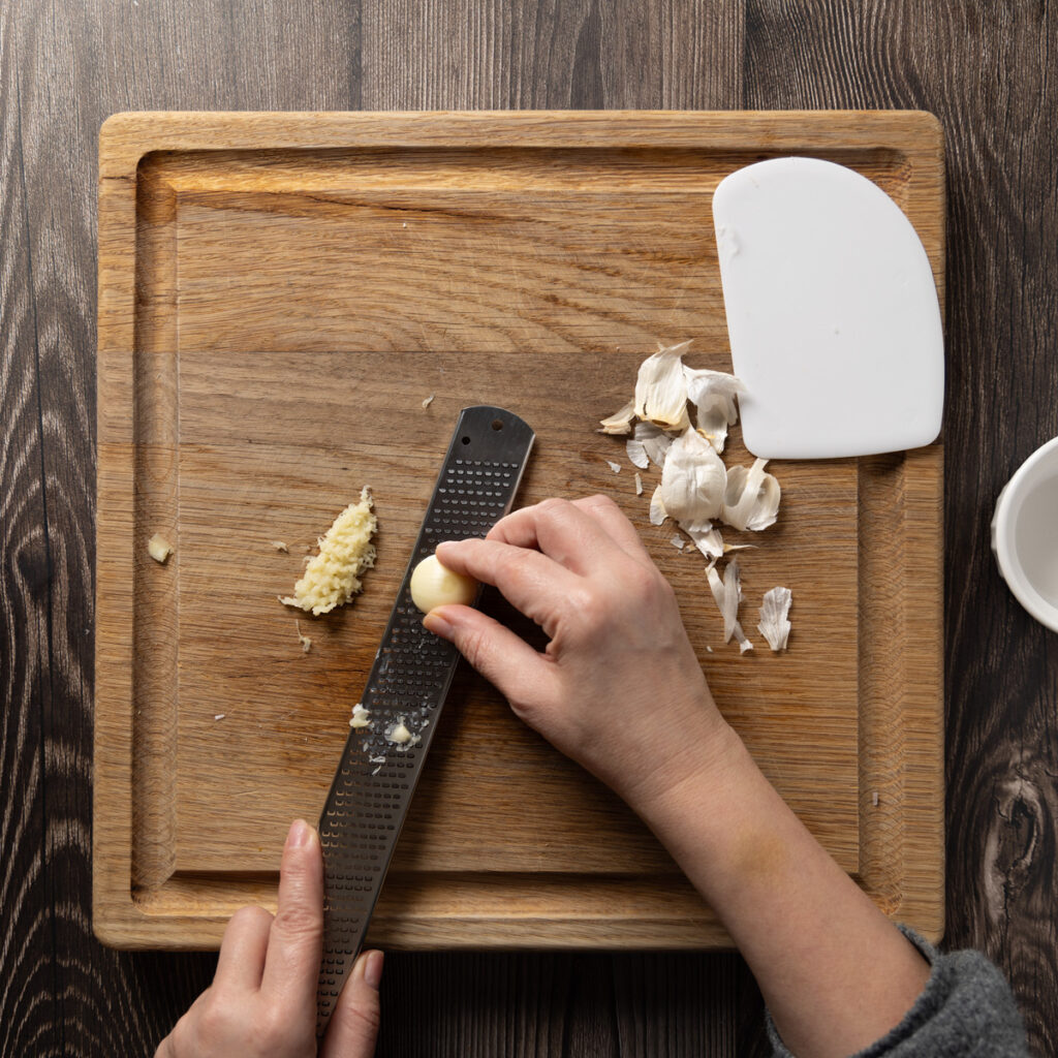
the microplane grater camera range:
50.5 centimetres.
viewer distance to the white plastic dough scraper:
51.4 centimetres.
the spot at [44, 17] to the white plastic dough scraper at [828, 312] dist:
36.1 centimetres.
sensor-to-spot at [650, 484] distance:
51.7 centimetres.
